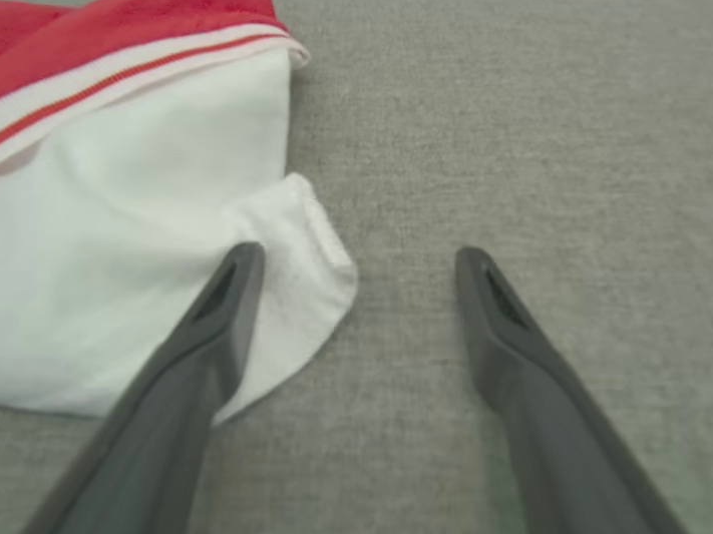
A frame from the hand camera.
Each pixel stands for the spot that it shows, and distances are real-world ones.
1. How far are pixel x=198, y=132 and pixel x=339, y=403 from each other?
My estimate is 2.7 inches.
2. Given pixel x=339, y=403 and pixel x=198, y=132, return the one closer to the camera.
Pixel x=339, y=403, it seems.
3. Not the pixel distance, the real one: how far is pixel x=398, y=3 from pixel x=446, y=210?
About 4.4 inches apart.
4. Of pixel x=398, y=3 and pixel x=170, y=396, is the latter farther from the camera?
No
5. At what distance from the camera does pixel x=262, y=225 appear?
Approximately 4.3 inches.
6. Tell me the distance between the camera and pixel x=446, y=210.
Looks like 4.6 inches.
